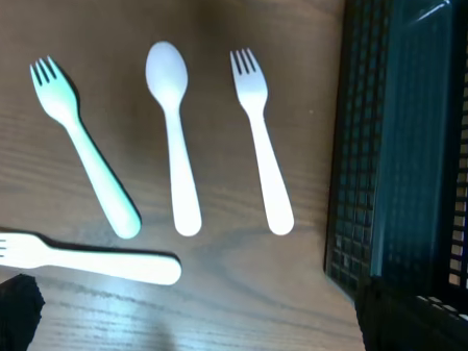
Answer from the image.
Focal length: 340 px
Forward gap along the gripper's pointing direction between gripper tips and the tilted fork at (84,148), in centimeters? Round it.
18 centimeters
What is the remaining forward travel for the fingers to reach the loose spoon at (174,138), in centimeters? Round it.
19 centimeters
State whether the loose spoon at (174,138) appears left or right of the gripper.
left
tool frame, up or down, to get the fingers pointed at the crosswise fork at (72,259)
down
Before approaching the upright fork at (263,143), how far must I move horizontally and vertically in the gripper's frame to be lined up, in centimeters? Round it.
right: 6 centimeters; down: 3 centimeters
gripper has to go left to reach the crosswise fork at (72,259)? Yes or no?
yes
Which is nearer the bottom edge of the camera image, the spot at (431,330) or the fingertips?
the spot at (431,330)
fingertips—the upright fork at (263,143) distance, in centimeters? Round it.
21 centimeters
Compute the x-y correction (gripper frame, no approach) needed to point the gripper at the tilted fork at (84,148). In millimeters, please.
left: 87 millimeters; down: 28 millimeters
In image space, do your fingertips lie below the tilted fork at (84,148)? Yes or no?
yes
